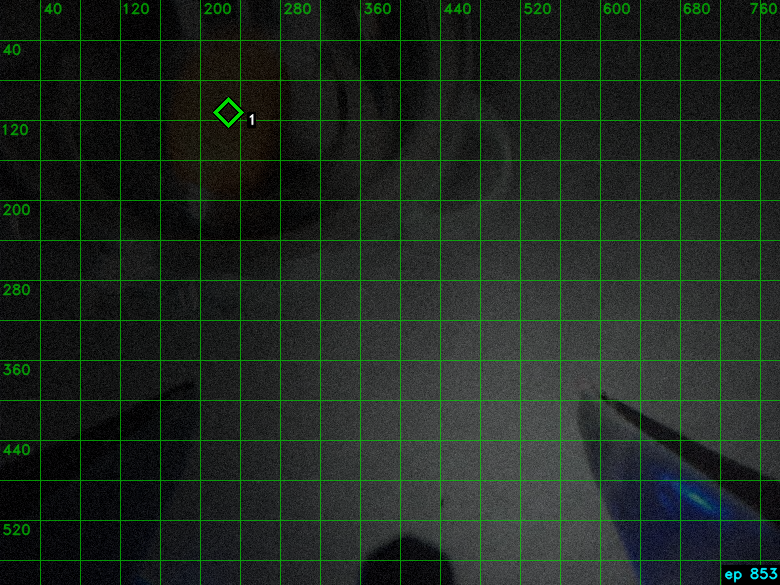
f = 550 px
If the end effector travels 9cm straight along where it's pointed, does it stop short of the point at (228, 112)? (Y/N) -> Y
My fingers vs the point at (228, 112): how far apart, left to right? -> 9.1cm to the left
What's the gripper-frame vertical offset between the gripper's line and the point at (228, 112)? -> 5.5cm up
